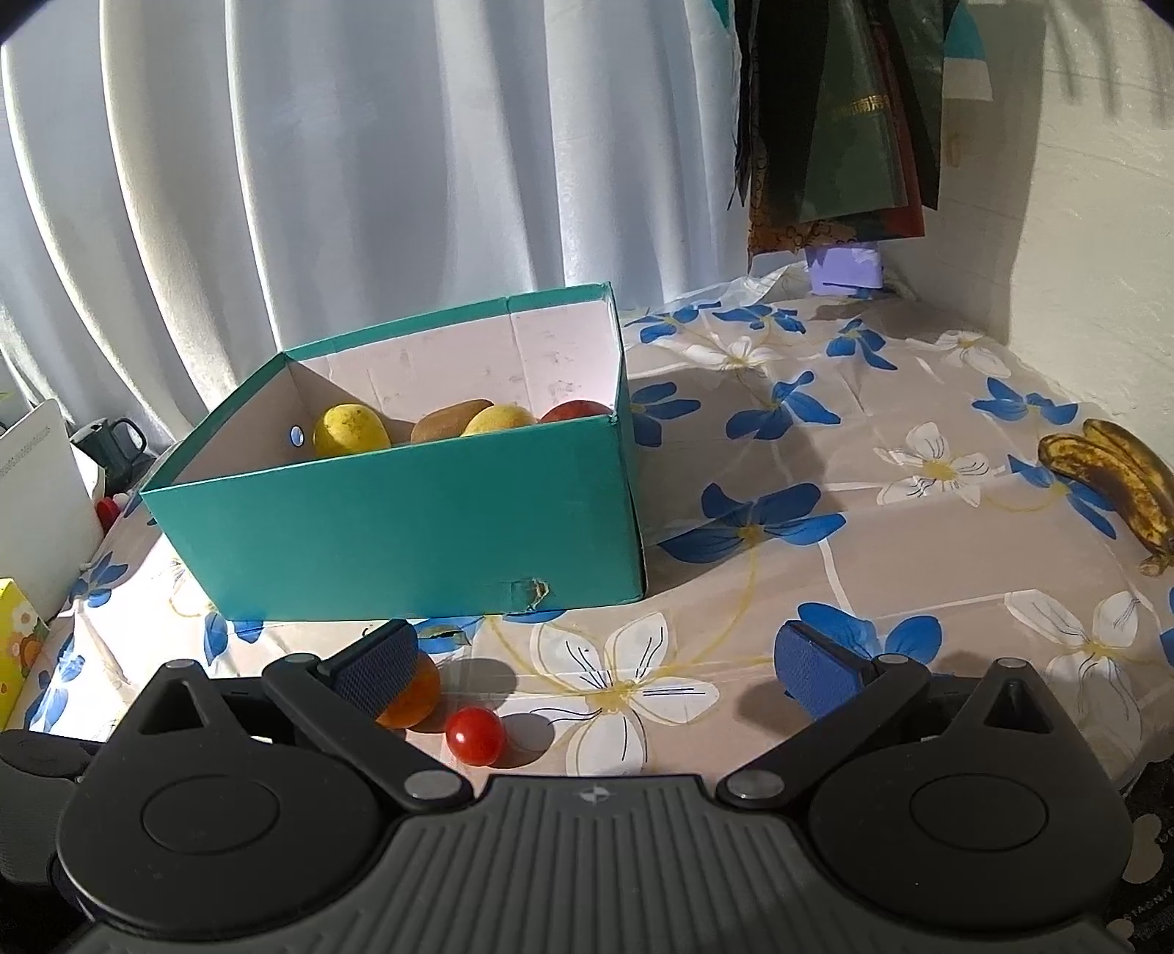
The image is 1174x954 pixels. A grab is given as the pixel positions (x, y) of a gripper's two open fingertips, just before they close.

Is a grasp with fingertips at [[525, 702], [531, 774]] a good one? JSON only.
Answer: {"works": false, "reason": "slips"}

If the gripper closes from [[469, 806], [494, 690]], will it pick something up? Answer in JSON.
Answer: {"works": true}

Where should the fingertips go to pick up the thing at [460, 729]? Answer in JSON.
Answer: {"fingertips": [[439, 773], [527, 717]]}

